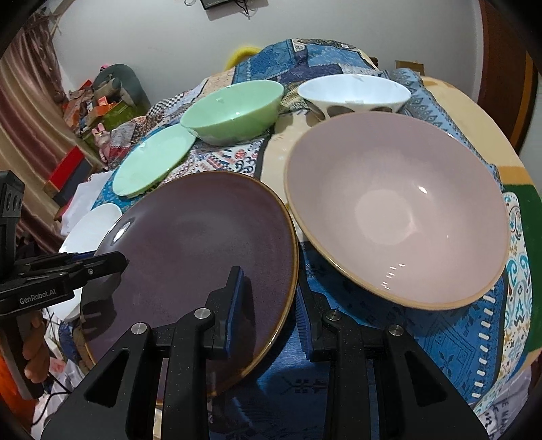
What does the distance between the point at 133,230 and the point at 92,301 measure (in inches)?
3.29

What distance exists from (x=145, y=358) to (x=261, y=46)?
64.95 inches

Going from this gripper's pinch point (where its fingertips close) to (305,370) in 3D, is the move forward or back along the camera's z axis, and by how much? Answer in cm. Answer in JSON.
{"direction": "back", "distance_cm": 4.0}

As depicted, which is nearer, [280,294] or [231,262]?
[280,294]

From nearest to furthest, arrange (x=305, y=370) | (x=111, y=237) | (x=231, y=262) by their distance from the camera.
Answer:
1. (x=305, y=370)
2. (x=231, y=262)
3. (x=111, y=237)

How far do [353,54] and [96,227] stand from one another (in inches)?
33.46

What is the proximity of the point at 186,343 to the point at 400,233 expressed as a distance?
5.80 inches

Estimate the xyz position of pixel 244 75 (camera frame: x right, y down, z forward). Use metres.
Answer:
(-0.077, -0.556, 0.632)

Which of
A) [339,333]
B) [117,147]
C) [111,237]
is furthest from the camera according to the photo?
[117,147]

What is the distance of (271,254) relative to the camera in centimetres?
12.3

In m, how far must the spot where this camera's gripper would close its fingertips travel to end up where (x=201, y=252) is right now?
0.055

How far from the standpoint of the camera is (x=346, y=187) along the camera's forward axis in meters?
0.157

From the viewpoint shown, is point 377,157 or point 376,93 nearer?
point 377,157

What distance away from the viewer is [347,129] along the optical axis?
0.146m

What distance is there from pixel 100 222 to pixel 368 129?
0.365 metres

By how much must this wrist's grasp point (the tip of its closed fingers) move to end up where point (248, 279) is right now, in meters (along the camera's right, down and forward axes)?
(-0.011, -0.004, -0.008)

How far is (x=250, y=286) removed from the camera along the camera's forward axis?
0.387ft

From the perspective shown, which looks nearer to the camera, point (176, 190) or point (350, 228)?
point (350, 228)

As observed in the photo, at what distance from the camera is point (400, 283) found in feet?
0.339

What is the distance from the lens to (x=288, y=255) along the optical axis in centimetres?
11.5

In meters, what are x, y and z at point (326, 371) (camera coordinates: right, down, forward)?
(0.032, 0.077, 0.086)

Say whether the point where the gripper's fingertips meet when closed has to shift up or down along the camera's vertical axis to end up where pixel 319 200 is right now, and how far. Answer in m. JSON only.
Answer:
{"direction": "up", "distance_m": 0.052}

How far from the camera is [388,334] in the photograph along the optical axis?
0.060 m

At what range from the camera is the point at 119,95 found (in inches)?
45.02

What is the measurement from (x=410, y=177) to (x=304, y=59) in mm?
590

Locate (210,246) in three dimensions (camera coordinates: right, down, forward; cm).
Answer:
(-4.0, 1.6, 15.0)

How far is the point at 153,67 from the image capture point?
112.9 centimetres
